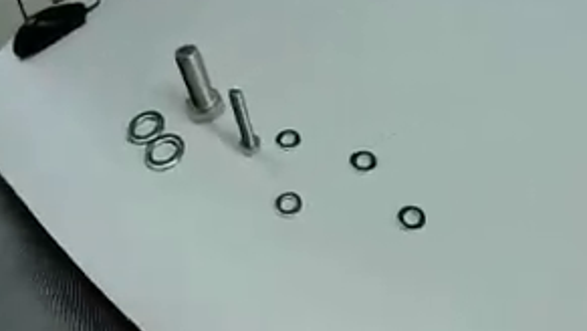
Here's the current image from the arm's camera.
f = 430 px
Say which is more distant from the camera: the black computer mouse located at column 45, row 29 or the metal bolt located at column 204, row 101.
The black computer mouse.
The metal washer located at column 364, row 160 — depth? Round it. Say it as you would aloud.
Thirty-one centimetres.
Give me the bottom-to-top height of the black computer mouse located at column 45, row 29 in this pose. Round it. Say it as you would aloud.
Three centimetres.
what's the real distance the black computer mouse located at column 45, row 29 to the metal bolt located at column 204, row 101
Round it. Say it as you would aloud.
Twenty-nine centimetres.
